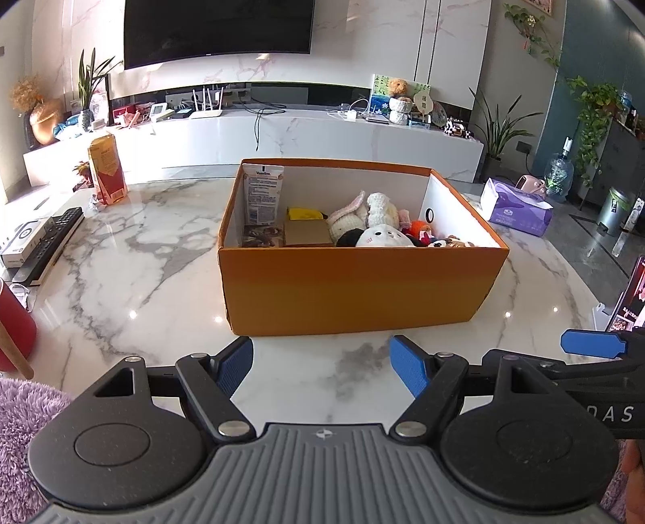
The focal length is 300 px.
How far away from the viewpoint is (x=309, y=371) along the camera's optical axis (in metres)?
0.29

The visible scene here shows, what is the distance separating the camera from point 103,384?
0.226ft

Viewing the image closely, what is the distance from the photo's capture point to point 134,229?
447mm

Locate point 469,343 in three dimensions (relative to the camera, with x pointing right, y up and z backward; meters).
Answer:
(0.178, -0.089, -0.328)

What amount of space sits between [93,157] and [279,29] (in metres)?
1.46

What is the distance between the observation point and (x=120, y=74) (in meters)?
1.37

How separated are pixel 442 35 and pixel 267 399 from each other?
2.19 m

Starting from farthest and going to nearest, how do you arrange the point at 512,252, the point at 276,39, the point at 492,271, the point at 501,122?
the point at 501,122, the point at 276,39, the point at 512,252, the point at 492,271

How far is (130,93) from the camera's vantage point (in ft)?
4.86

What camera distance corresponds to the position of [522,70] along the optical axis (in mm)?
1524

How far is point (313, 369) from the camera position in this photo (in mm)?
290

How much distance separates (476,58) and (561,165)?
115.2 centimetres

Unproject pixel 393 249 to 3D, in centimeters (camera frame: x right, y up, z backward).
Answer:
(6.1, 1.7, -25.6)

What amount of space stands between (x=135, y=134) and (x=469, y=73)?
88.41 inches

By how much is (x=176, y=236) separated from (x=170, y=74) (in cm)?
176.0

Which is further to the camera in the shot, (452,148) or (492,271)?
(452,148)

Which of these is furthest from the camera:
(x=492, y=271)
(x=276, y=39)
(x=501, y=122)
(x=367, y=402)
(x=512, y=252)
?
(x=501, y=122)

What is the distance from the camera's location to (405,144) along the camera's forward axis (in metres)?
1.70

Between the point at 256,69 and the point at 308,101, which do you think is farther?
the point at 308,101

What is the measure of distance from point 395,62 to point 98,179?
1.83 m

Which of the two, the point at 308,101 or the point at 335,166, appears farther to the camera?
the point at 308,101

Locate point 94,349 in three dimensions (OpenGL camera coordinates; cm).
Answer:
(-26.3, -9.2, -26.5)

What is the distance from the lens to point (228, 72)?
1.53 meters
